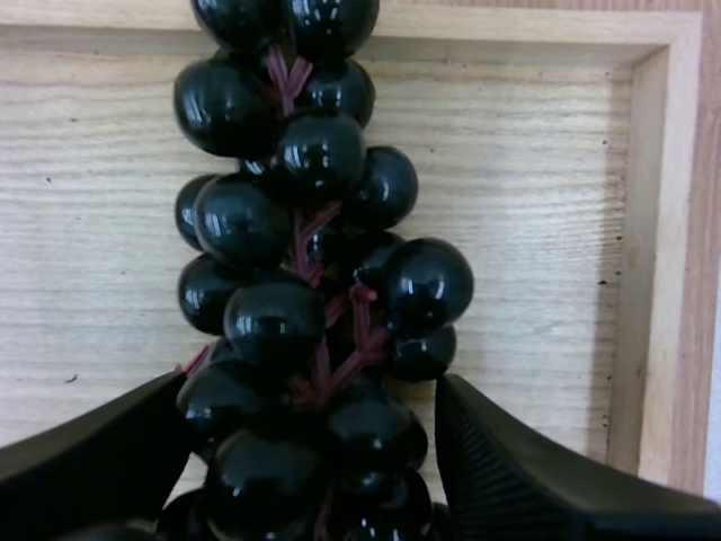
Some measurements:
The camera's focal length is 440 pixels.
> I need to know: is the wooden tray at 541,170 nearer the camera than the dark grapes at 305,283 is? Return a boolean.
false
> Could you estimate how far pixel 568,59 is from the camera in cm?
11.9 cm
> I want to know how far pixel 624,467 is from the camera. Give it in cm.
12.7 cm
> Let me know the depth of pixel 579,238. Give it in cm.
12.9 cm
